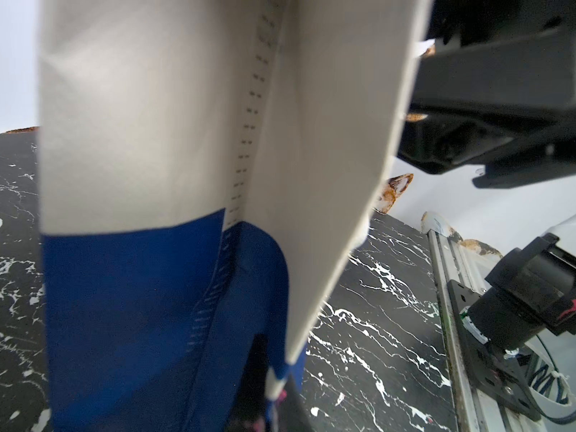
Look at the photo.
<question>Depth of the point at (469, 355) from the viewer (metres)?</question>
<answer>approx. 0.333 metres</answer>
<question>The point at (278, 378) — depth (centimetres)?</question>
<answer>approx. 6.9 centimetres</answer>
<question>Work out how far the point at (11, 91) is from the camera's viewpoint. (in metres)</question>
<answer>approx. 0.344 metres</answer>
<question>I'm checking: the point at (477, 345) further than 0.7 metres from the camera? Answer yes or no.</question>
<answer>no</answer>
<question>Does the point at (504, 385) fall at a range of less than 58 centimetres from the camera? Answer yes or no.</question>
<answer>yes</answer>
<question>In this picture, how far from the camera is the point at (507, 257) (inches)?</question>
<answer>approx. 12.9 inches</answer>
